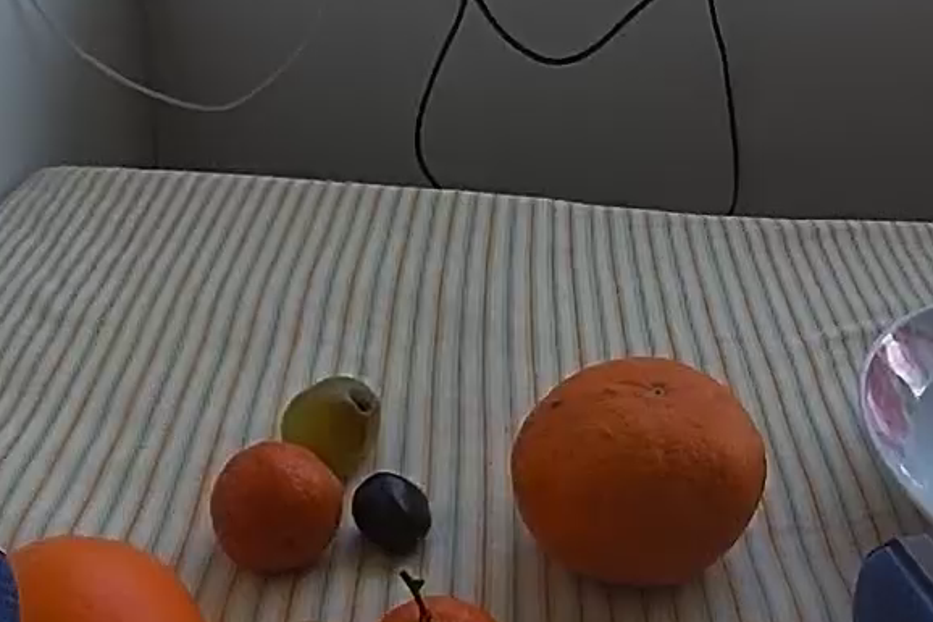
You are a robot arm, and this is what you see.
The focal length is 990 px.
Input: For this image, determine the depth of the small oval orange fruit at x=275, y=506. A rough figure will do.
Output: Looks like 0.27 meters.
Input: How much jaw opening does the small oval orange fruit at x=275, y=506 require? A rough figure will do.
Output: 0.04 meters
